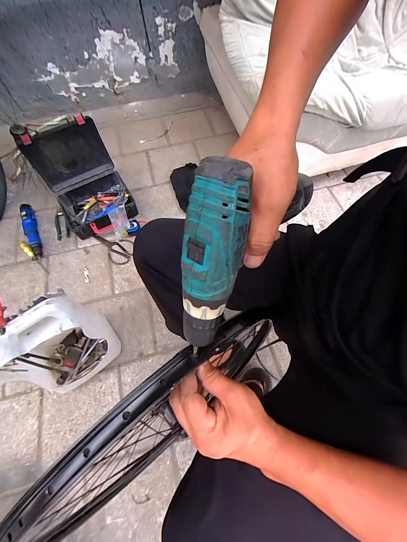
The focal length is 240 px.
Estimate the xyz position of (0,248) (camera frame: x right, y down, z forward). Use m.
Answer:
(-0.817, -0.090, 0.972)

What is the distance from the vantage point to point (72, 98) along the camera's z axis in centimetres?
116.6

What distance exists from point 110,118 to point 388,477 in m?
1.57

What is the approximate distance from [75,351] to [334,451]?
0.75m

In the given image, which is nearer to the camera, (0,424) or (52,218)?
(0,424)

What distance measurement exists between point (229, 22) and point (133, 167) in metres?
0.66

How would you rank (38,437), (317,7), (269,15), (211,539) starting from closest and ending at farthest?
(317,7) < (211,539) < (38,437) < (269,15)

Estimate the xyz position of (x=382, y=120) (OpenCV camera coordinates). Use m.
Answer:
(0.592, -0.499, 0.777)

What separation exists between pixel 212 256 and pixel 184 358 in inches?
5.97

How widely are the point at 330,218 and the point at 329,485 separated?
96.8 centimetres

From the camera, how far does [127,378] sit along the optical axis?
0.76 m

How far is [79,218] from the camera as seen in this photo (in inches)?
39.61

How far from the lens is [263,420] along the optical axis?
0.28m

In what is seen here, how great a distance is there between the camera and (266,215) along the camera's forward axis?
207mm

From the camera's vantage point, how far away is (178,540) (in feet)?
0.89

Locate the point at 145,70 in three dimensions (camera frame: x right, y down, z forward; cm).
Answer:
(-28.8, -99.0, 117.3)

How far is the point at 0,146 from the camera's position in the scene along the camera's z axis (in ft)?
3.64

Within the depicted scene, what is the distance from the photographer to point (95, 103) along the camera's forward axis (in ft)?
4.03

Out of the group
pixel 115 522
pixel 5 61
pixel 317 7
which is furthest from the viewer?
pixel 5 61

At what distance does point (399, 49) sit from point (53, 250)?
1.51 metres

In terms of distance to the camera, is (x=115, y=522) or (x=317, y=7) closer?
(x=317, y=7)

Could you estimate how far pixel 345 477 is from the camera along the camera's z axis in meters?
0.24

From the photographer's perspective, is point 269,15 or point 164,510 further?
point 269,15
